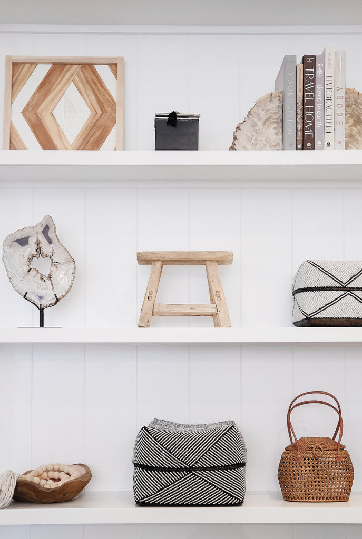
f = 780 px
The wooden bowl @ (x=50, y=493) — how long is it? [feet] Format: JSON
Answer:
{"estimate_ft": 0.7}
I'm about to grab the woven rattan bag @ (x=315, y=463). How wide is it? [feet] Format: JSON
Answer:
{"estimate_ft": 0.7}
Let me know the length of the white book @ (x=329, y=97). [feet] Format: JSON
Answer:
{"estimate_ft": 1.0}
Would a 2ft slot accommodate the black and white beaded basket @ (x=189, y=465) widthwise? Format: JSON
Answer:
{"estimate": true}
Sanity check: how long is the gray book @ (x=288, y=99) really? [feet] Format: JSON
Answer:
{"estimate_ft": 0.9}
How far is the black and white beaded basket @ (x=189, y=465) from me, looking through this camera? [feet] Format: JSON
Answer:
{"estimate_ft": 7.1}
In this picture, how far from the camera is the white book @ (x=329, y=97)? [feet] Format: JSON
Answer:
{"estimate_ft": 7.4}
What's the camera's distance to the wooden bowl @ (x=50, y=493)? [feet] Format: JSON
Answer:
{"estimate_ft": 7.2}
